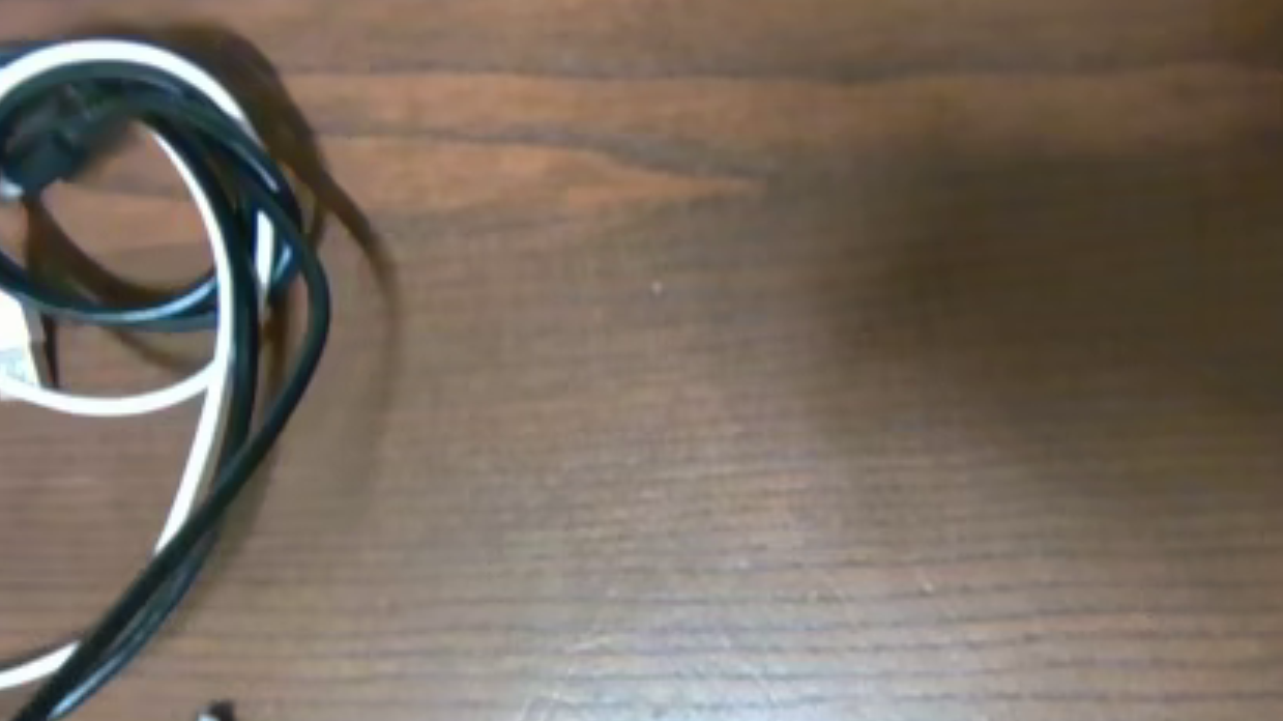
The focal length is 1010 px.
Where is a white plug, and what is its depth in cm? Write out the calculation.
Pixel: (4, 324)
Opposite edges: (3, 290), (3, 374)
Span in pixels = 374 - 290 = 84 px
Physical span ≈ 1.9 cm
Depth = focal length · physical span / span in pixels = 1010 · 1.9 / 84 = 22.8 cm
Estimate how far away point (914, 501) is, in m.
0.199
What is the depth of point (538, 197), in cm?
21.3
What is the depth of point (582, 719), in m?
0.209
